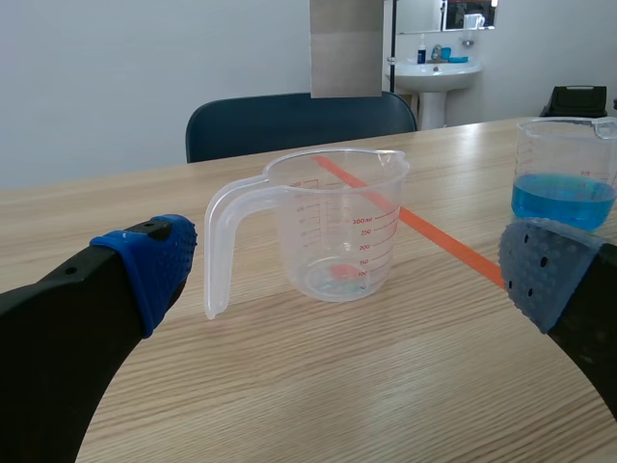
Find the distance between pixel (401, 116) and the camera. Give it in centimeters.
Estimated at 75.1 centimeters.
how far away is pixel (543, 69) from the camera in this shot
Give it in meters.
About 2.116 meters.
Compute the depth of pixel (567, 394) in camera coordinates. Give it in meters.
Depth: 0.183 meters.
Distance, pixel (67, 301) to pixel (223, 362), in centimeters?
Approximately 15.9 centimeters.
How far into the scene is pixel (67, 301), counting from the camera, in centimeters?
About 6.8 centimeters from the camera.
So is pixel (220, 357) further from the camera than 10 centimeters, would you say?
yes
